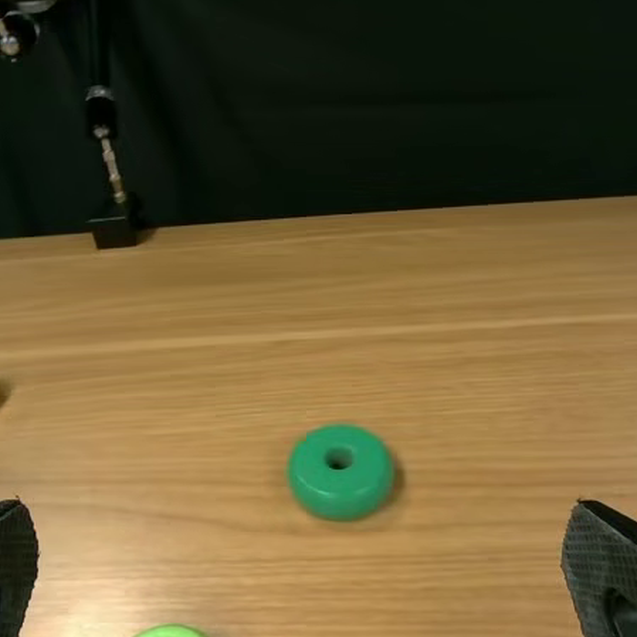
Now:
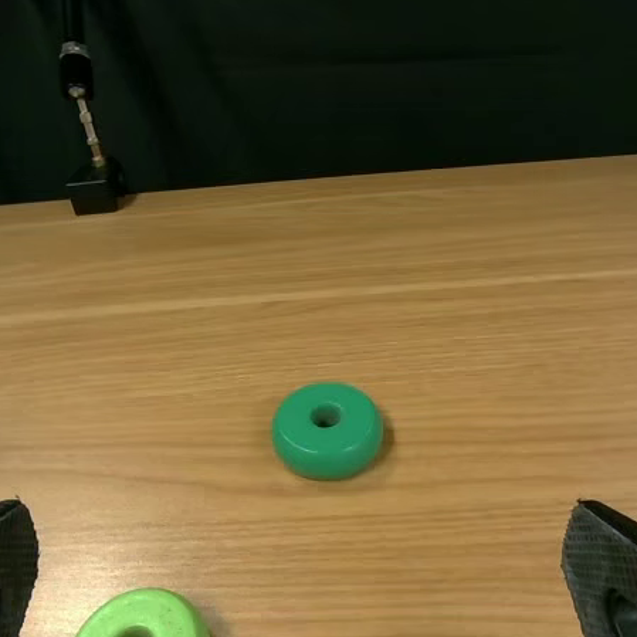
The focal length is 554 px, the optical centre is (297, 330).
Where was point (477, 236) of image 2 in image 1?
[485, 277]
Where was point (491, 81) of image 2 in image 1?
[499, 124]
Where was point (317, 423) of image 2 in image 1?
[330, 465]
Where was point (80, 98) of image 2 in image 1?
[104, 138]
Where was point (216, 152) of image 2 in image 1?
[232, 188]
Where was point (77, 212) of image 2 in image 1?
[98, 246]
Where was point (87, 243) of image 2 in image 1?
[108, 278]
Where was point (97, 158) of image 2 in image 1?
[118, 194]
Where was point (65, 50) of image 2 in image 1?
[92, 93]
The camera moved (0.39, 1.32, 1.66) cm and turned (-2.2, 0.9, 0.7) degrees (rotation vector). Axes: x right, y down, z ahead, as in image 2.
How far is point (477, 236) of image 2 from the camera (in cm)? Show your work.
In image 1: (485, 277)
Lens distortion: small
With the camera's turn undone = (485, 277) rotated by (2.2, -0.9, -0.7) degrees = (475, 254)
Shift in y = 254 - 236 = 18 px
Pixels from centre = 254 - 330 = -76 px
Depth = (focal length · move down - pixels from centre · move ahead) / shift = (554 · 1.32 - (-76) · 1.66) / 18 = (731.28 - (-126.16)) / 18 = 857.44 / 18 = 47.6 cm
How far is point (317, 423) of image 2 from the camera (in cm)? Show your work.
In image 1: (330, 465)
Lens distortion: small
With the camera's turn undone = (330, 465) rotated by (2.2, -0.9, -0.7) degrees = (323, 442)
Shift in y = 442 - 423 = 19 px
Pixels from centre = 442 - 330 = 112 px
Depth = (focal length · move down - pixels from centre · move ahead) / shift = (554 · 1.32 - 112 · 1.66) / 19 = (731.28 - 185.92) / 19 = 545.36 / 19 = 28.7 cm
